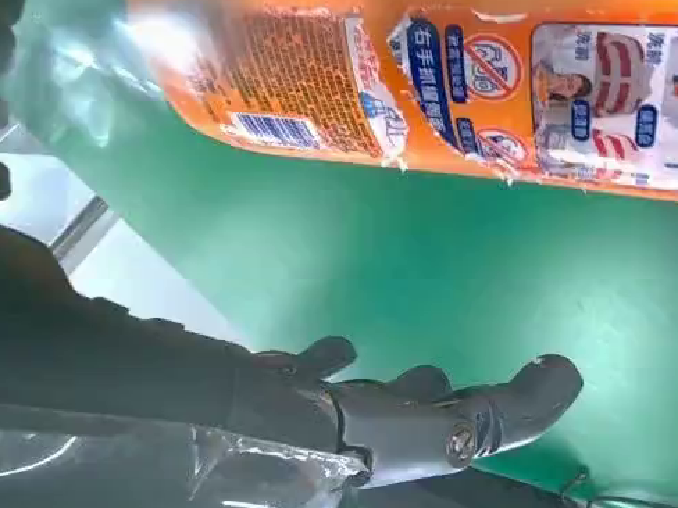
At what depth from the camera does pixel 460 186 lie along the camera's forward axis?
286mm

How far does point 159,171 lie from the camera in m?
0.473

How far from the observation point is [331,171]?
33.7cm

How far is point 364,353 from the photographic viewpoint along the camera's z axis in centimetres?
58.9

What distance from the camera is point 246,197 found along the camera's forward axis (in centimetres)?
42.7

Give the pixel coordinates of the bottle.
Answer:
[609,67]

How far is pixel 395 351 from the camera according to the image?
540 millimetres
